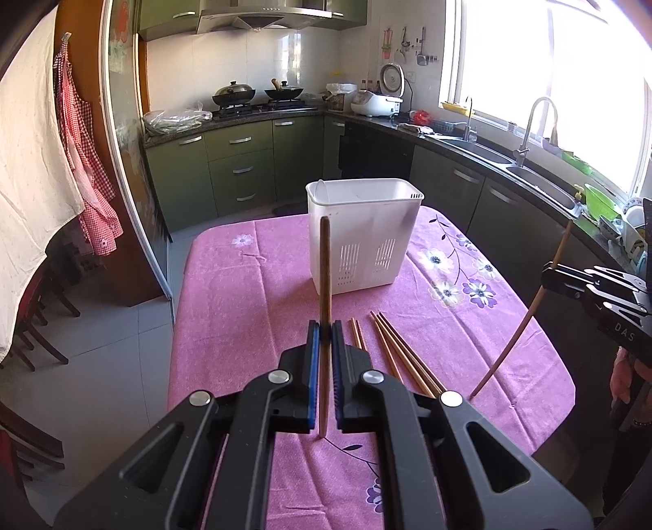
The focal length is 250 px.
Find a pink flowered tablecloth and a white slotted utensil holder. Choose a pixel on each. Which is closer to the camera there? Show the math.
Pink flowered tablecloth: at (245, 294), depth ≈ 37.4 cm
White slotted utensil holder: at (363, 232), depth ≈ 30.5 cm
Compare the depths: 30.5 < 37.4
Closer: white slotted utensil holder
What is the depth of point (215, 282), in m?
0.39
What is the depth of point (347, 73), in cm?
178.0
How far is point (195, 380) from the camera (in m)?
0.26
